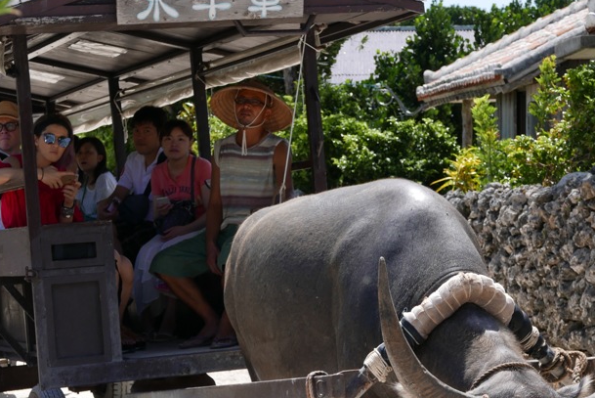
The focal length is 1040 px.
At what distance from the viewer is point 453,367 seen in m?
3.97

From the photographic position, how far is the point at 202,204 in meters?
7.00

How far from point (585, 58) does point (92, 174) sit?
22.2ft

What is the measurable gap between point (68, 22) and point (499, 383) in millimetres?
3149

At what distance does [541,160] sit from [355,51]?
73.6 ft

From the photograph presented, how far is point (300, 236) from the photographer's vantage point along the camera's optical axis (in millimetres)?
5110

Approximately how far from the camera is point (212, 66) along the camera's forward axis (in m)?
7.72

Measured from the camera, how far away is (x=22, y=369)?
25.2ft

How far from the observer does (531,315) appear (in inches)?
343

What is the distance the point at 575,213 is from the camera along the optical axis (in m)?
7.81

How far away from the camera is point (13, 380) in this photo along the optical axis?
303 inches

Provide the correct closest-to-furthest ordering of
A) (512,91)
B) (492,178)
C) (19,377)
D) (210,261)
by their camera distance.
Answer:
(210,261) < (19,377) < (492,178) < (512,91)

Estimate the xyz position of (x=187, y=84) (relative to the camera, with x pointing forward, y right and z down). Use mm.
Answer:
(8182, -867, -896)

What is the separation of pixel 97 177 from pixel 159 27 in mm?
2114

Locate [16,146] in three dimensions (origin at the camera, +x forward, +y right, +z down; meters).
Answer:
(7.13, -1.94, -0.36)

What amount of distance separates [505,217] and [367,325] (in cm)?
473

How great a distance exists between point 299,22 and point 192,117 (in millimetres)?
8715

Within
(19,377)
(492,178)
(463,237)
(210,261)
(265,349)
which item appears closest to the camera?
(463,237)

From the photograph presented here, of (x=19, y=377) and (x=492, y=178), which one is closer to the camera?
(x=19, y=377)

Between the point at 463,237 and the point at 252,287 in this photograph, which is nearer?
the point at 463,237

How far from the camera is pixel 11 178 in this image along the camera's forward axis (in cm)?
649

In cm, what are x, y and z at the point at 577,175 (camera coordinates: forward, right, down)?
(788, 210, -17)

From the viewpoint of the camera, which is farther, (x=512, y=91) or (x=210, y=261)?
(x=512, y=91)
